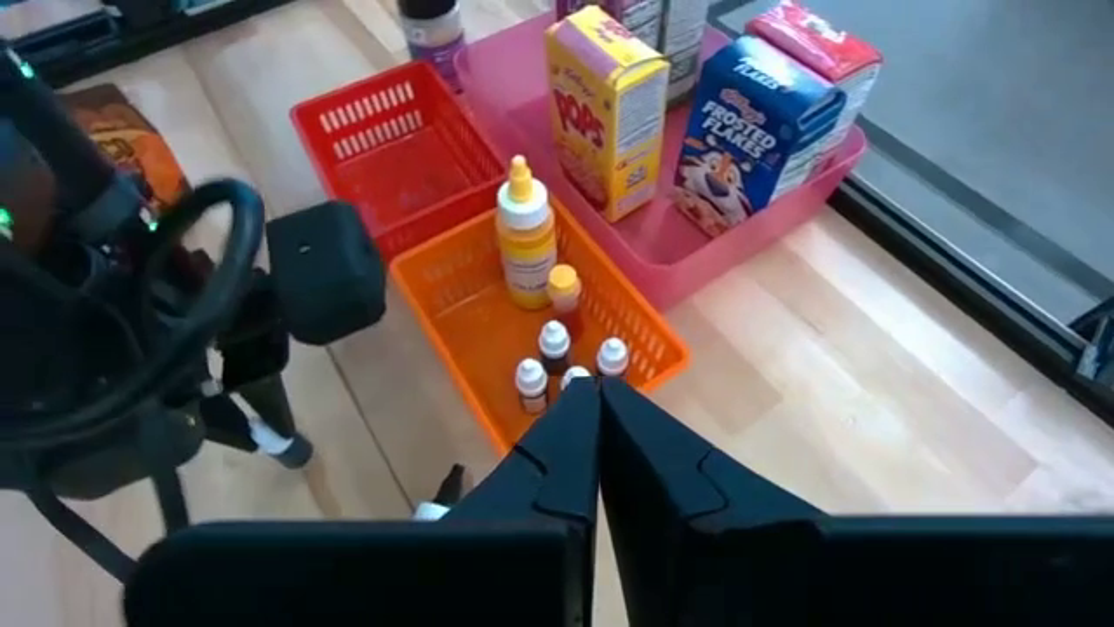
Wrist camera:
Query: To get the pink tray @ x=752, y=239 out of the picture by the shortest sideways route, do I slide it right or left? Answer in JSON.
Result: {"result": "right"}
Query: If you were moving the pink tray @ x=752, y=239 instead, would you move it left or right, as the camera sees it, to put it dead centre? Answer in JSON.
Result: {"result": "left"}
